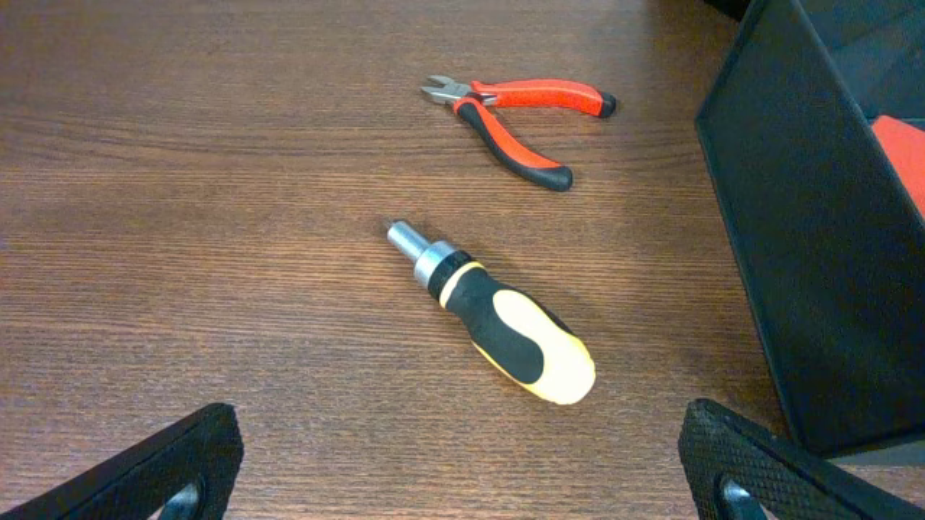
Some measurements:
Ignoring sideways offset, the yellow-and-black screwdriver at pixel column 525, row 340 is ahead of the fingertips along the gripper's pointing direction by 7.2 cm.
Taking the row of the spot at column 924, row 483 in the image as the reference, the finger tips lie above it.
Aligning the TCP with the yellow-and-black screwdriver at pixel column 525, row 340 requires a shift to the right.
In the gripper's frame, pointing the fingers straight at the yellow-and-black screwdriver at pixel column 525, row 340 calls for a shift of 2.3 cm right and 3.0 cm down.
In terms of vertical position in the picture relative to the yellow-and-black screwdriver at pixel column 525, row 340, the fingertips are further down.
